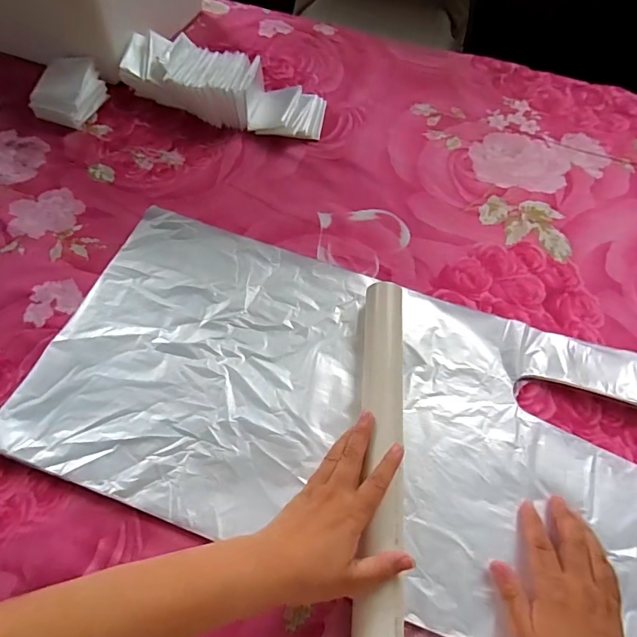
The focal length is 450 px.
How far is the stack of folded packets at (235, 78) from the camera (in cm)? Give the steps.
Opposite edges: (123, 56), (324, 119)
Actual span ≈ 30.5 cm
Span in pixels = √((324 − 123)² + (119 − 56)²) = 211 px
Depth = focal length × actual span / span in pixels = 450 × 30.5 / 211 = 65.0 cm
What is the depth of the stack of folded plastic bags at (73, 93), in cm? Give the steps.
Opposite edges: (29, 95), (108, 95)
Actual span ≈ 11.0 cm
Span in pixels = 108 − 29 = 79 px
Depth = focal length × actual span / span in pixels = 450 × 11.0 / 79 = 62.7 cm
